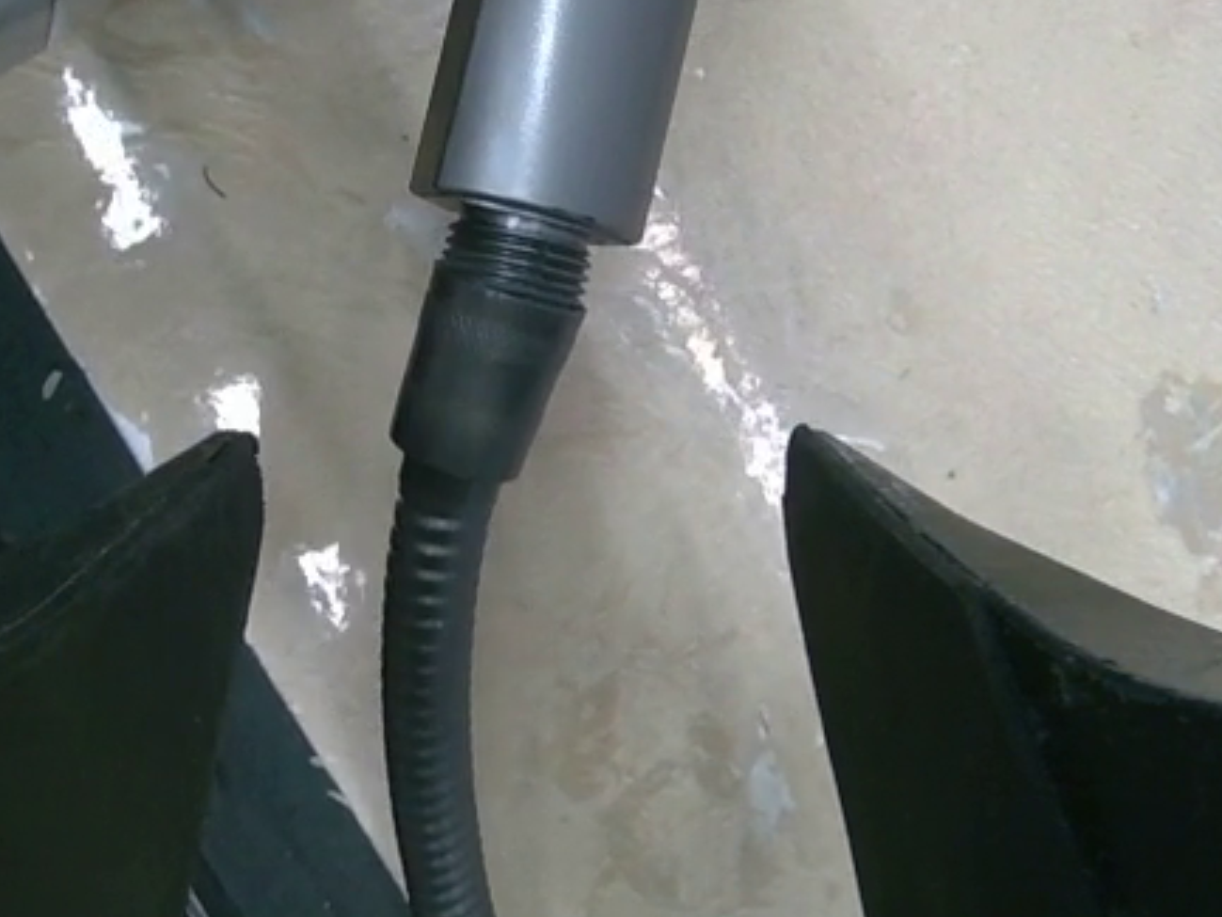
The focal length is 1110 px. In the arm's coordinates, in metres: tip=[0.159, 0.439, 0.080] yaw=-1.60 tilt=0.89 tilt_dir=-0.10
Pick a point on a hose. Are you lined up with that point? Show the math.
Hose: at (503, 292)
Spot straight below the gripper: (520, 455)
Gap right in the picture: about -0.002 m
Gap up in the picture: about 0.022 m
Picture right, in the arm's axes = (cos(yaw), sin(yaw)) = (cos(-1.60), sin(-1.60)) = (-0.029, -1.000)
Picture up, in the arm's axes = (-sin(yaw), cos(yaw)) = (1.000, -0.029)
Move = gap right * picture right + gap up * picture up = -0.002 * (-0.029, -1.000) + 0.022 * (1.000, -0.029) = (0.022, 0.001) m
New position = tip + move = (0.159, 0.439) + (0.022, 0.001) = (0.181, 0.440) m
Length of the move = sqrt(0.022^2 + 0.001^2) = 0.022 m
Lined up (within 0.02 m)? 0.022 >= 0.02, so no
